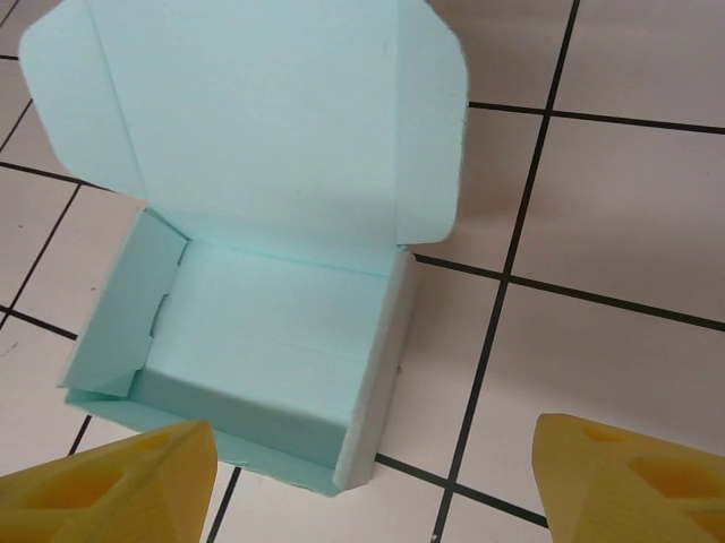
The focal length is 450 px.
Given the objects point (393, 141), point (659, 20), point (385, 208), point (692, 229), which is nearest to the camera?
point (393, 141)

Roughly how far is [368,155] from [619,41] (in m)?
0.183

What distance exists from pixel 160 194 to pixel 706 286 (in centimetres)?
26.2

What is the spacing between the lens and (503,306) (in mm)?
217

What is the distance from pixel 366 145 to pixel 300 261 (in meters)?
0.098

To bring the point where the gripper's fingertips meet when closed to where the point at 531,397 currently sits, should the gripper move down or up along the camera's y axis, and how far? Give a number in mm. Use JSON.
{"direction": "down", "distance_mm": 20}

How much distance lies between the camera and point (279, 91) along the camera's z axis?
0.563 ft

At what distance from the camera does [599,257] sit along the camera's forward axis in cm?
21.3

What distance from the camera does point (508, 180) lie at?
23.9 centimetres

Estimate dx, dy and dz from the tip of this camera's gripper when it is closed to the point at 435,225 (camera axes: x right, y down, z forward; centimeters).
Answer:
(2.8, -5.5, 9.0)

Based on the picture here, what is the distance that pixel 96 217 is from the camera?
305 millimetres

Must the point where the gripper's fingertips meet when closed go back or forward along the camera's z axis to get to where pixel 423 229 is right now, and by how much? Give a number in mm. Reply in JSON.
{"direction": "forward", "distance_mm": 93}

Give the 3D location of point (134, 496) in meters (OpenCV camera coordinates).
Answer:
(-0.033, 0.032, 0.064)

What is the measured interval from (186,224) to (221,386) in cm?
9.1

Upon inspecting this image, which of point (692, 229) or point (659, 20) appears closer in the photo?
point (692, 229)

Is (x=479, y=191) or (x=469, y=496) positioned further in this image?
(x=479, y=191)

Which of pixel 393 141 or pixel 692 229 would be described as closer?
pixel 393 141

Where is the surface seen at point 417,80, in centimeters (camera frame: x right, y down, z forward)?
(1.9, -6.6, 15.0)

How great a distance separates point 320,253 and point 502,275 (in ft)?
0.307

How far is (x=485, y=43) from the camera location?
273 millimetres

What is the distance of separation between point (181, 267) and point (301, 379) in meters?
0.107

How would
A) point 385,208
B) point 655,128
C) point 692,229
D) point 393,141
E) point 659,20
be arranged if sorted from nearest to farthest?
point 393,141 < point 385,208 < point 692,229 < point 655,128 < point 659,20

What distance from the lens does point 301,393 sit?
0.744 ft

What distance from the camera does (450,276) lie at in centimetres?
22.8

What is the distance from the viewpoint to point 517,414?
0.199m

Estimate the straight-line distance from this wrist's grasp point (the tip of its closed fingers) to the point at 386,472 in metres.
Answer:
0.125

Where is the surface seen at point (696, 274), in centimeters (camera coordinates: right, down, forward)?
(15.1, -0.1, 20.0)
